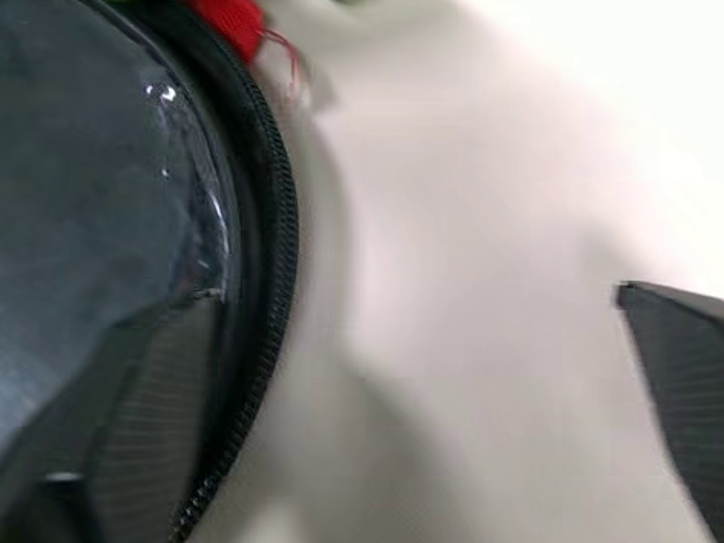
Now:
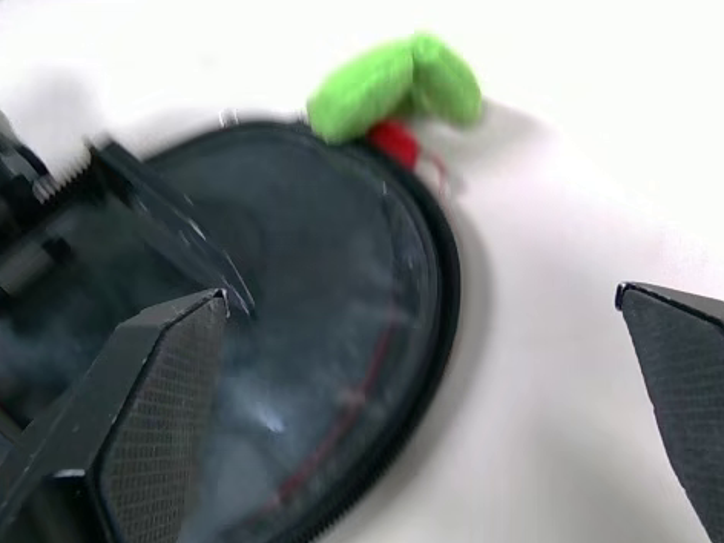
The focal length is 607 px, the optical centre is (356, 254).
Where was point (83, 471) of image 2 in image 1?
on the gripper
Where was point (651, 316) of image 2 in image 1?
on the gripper
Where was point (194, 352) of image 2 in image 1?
on the gripper
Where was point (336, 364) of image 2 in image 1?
hidden
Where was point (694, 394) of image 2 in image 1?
on the gripper
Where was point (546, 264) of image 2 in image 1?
[449, 247]
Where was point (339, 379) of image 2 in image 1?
hidden
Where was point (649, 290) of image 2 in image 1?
on the gripper
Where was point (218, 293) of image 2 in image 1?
on the gripper
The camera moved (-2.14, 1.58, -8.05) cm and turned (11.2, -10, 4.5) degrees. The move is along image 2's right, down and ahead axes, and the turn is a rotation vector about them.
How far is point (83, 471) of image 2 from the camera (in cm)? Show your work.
In image 1: it moves with the camera, so can't triangulate
Depth by eye ≈ 5.8 cm
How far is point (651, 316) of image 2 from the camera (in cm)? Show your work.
In image 1: it moves with the camera, so can't triangulate
Depth by eye ≈ 9.5 cm
